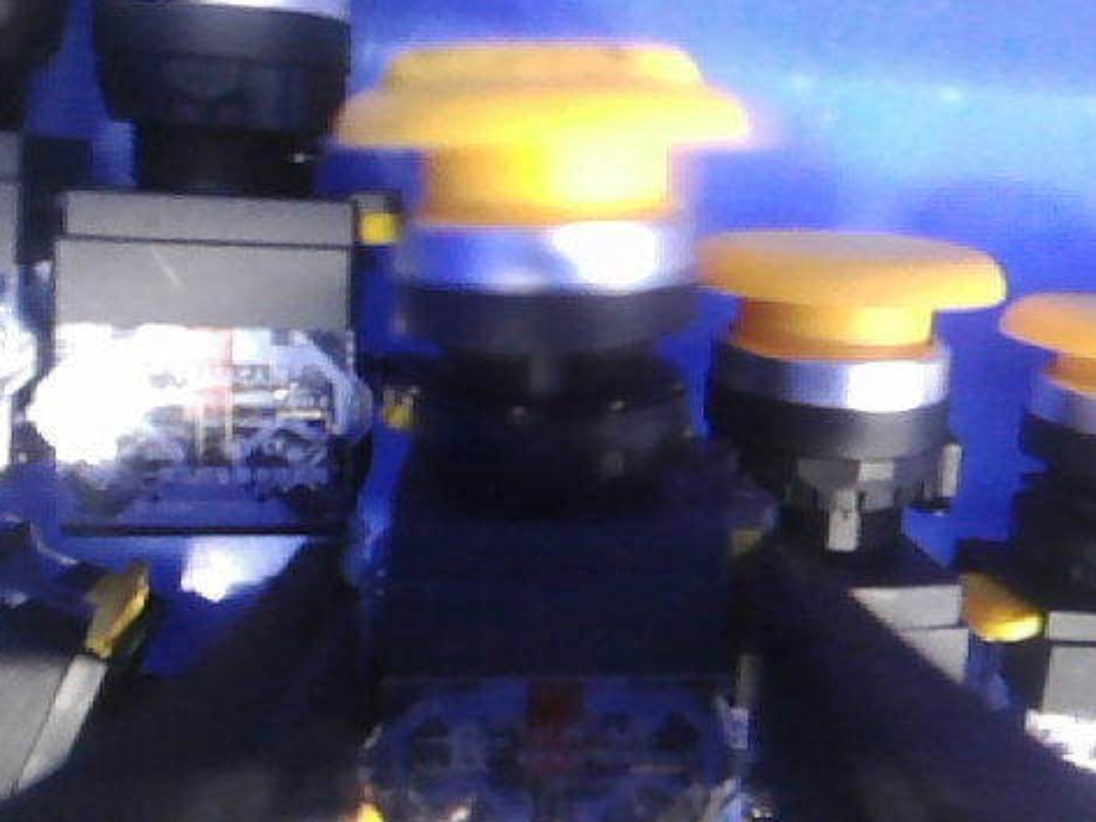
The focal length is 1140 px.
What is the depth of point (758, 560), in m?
0.111
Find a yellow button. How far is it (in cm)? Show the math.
Pixel: (827, 296)
Edge pixels: (730, 293), (1004, 293)
Apparent span = 1004 − 730 = 274 px
Actual span ≈ 3.1 cm
Distance from the camera = focal length × actual span ÷ apparent span = 1140 × 3.1 ÷ 274 = 12.9 cm
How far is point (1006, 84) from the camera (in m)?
0.165
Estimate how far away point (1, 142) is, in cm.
12.3
